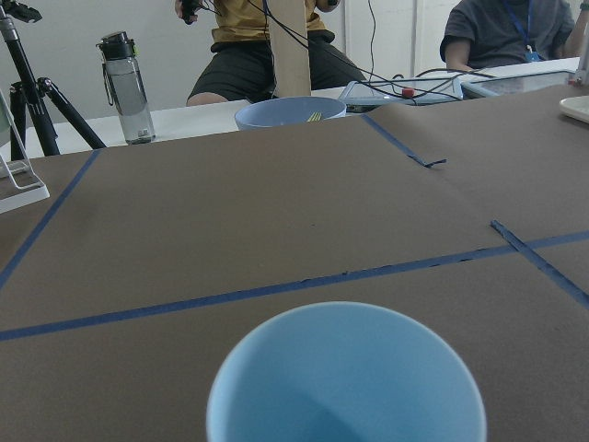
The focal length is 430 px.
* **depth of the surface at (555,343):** 0.24 meters
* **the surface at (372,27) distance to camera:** 2.44 meters
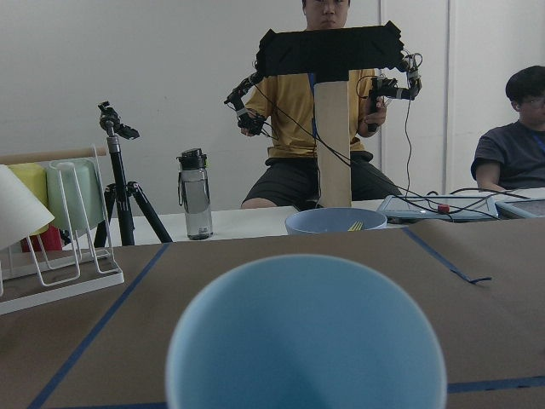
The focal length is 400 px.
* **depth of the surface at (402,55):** 1.20 meters
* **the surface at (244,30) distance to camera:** 2.36 meters
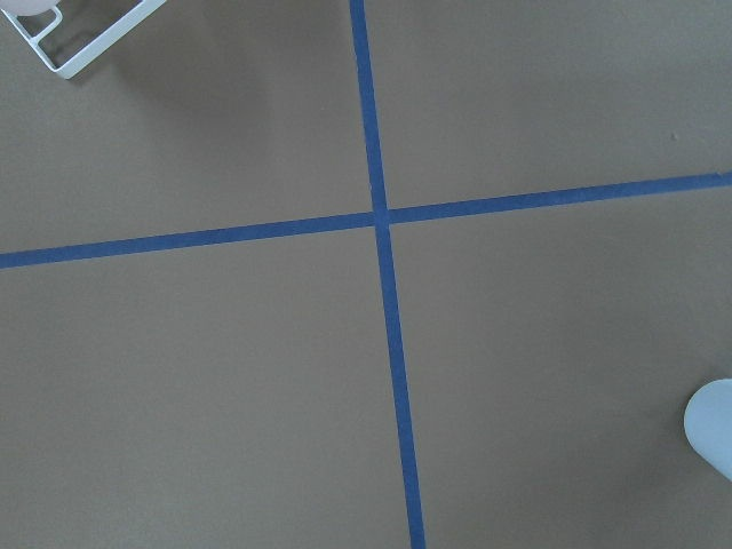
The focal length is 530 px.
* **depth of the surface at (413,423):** 0.37 meters
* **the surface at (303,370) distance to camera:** 0.37 meters
